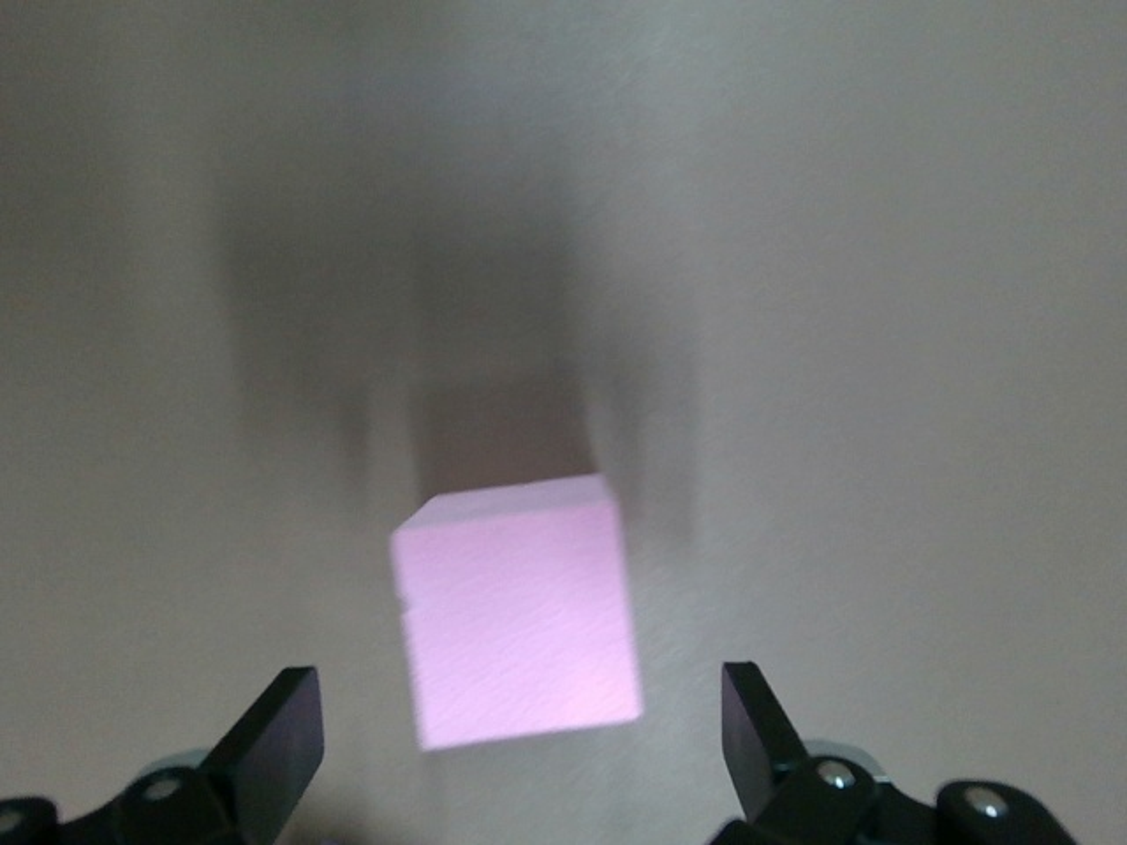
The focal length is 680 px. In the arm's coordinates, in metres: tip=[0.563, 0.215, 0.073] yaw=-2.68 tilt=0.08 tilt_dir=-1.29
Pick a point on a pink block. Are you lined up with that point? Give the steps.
Pink block: pixel (516, 613)
Going straight down, the gripper lands at: (525, 653)
Offset right in the image ≈ -0.001 m
Offset up in the image ≈ 0.011 m
Image right, in the arm's axes = (cos(yaw), sin(yaw)) = (cos(-2.68), sin(-2.68)) = (-0.895, -0.445)
Image up, in the arm's axes = (-sin(yaw), cos(yaw)) = (0.445, -0.895)
Move = offset right · image right + offset up · image up = -0.001 · (-0.895, -0.445) + 0.011 · (0.445, -0.895) = (0.006, -0.009) m
Target = tip + move = (0.563, 0.215) + (0.006, -0.009) = (0.569, 0.206) m
Distance to move = √(0.006² + (-0.009)²) = 0.011 m
Lined up (within 0.02 m)? 0.011 < 0.02, so yes
